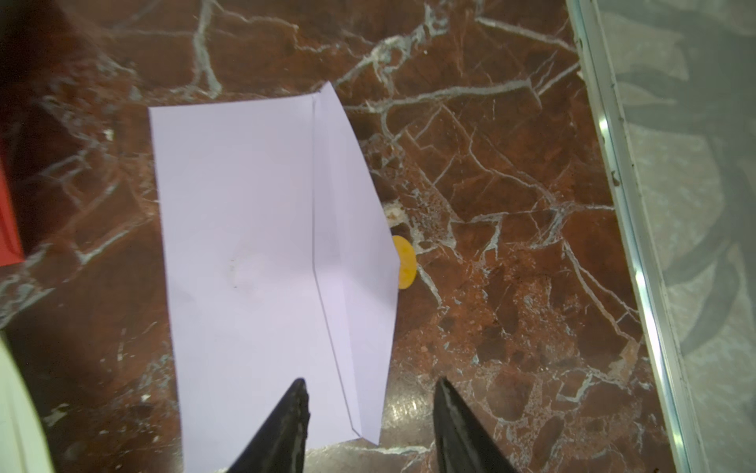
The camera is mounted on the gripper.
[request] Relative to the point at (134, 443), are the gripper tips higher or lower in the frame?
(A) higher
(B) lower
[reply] (A)
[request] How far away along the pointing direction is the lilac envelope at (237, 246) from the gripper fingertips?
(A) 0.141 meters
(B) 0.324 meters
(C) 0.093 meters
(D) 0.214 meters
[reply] (C)
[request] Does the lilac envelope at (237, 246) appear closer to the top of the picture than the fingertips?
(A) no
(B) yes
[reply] (B)
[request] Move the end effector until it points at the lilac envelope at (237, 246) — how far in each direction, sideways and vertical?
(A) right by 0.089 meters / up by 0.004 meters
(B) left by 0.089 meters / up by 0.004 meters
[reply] (B)
